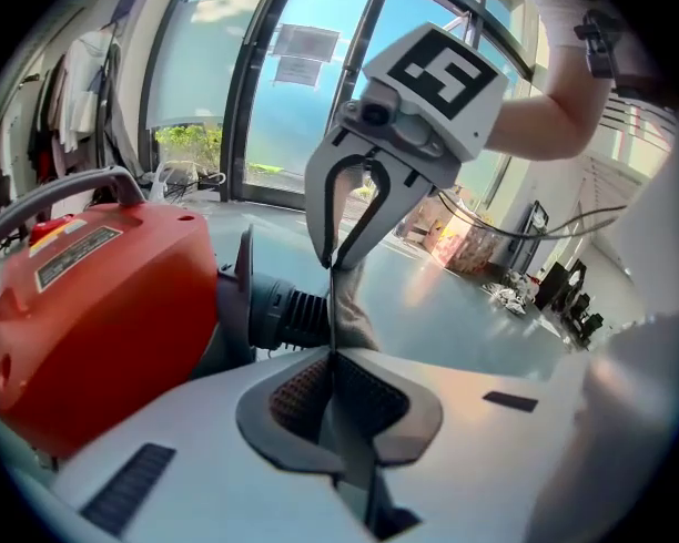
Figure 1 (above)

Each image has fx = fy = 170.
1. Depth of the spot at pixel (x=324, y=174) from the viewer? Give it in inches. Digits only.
4.5
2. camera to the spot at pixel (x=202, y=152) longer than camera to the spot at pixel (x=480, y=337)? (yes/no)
Yes.
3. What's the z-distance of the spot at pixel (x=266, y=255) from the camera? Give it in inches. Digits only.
32.0
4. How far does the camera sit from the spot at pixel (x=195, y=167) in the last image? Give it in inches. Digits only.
38.3
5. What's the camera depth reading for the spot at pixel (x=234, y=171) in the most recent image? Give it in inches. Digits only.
43.5
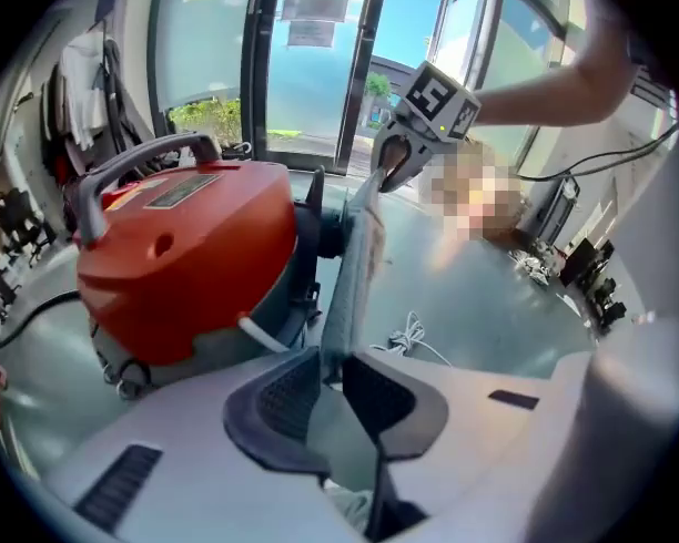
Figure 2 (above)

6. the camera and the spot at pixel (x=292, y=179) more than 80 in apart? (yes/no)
No.
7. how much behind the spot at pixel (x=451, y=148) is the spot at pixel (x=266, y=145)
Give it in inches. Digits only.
37.6
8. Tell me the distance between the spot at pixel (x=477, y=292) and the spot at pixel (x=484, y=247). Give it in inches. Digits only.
24.1
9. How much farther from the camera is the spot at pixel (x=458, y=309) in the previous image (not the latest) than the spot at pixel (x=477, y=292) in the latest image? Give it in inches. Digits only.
7.0
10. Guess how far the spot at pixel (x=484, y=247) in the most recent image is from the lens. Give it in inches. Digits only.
44.2
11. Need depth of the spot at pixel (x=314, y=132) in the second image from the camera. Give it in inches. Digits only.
42.1
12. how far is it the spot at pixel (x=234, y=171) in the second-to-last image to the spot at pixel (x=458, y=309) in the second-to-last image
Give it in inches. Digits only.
77.0
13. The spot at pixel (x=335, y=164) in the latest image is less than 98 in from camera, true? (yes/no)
Yes.
